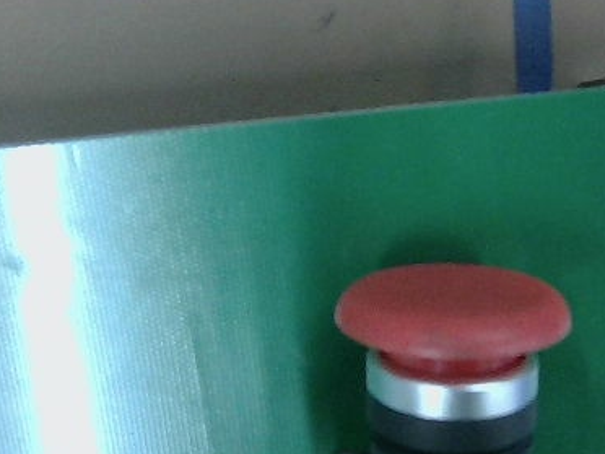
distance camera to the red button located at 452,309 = 12.5 centimeters
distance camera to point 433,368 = 12.5 centimeters
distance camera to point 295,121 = 14.8 centimeters
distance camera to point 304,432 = 15.7 centimeters
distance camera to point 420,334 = 12.2 centimeters
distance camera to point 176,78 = 21.7 centimeters
